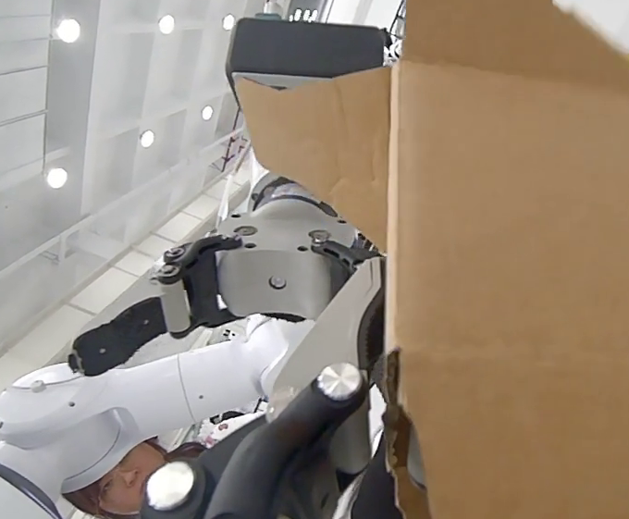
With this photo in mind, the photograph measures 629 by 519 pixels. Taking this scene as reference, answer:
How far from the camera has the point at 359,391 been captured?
3.27 inches

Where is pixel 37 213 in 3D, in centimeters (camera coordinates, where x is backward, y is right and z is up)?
(-534.9, -300.3, 51.8)

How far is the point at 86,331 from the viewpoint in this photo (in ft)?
0.612

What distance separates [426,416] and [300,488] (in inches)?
1.04

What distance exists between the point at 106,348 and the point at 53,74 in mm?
5978

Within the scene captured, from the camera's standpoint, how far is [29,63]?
470.8cm

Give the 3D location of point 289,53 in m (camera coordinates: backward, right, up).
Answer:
(-0.182, -0.011, 0.084)

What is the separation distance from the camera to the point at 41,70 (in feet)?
15.932

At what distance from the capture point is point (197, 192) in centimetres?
743.9

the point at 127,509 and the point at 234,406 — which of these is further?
the point at 127,509

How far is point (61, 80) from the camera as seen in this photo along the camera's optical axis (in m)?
5.199

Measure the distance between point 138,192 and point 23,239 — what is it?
61.84 inches

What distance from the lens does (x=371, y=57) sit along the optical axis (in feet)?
0.582

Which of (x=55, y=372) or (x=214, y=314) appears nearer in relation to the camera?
(x=214, y=314)

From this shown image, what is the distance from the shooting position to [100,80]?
5.294 meters

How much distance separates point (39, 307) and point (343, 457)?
637.1 cm

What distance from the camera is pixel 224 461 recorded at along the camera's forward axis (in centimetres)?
8.0

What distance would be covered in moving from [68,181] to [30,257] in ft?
3.087

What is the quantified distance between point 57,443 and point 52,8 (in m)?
5.487

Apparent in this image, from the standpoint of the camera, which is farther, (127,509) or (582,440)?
(127,509)

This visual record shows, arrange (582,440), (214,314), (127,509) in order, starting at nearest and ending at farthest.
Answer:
(582,440), (214,314), (127,509)

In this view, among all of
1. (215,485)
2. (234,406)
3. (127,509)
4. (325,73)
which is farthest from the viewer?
(127,509)

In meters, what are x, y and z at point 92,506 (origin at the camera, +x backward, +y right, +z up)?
(-0.908, -0.421, -0.467)
